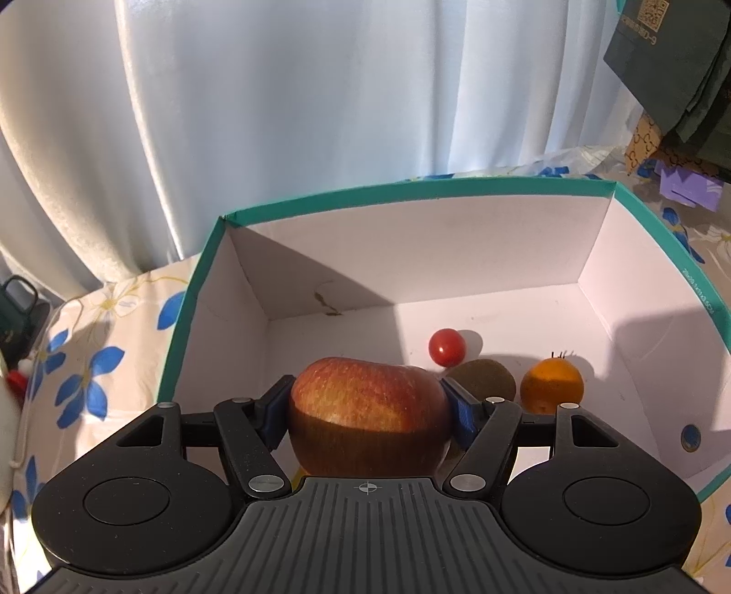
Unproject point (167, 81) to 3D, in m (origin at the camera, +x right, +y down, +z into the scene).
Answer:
(-0.169, -0.188, 0.208)

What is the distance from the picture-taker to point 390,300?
10.59 inches

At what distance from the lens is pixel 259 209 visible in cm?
19.6

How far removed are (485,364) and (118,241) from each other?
376 mm

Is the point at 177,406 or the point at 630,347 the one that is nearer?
the point at 177,406

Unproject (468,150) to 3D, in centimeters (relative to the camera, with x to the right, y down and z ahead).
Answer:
(13.0, -19.4, 39.4)

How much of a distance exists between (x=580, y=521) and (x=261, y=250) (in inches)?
8.61

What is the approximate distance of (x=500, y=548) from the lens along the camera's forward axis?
0.140 ft

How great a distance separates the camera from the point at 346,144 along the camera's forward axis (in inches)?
13.64

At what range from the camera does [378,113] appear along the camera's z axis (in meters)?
0.33

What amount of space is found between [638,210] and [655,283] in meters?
0.05

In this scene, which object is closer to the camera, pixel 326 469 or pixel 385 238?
pixel 326 469

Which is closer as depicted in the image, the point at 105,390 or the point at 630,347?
the point at 630,347

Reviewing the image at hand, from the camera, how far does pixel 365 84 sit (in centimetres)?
29.9

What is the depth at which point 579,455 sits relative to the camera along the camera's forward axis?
0.06 m

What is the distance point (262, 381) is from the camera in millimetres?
236

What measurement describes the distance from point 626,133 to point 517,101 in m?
0.28

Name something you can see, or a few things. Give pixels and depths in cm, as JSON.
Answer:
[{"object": "apple", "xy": [368, 411], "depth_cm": 10.0}, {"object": "cream cloth", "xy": [92, 347], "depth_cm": 27.2}, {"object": "box", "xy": [411, 192], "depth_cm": 20.0}, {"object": "kiwi", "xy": [484, 379], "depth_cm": 18.4}]
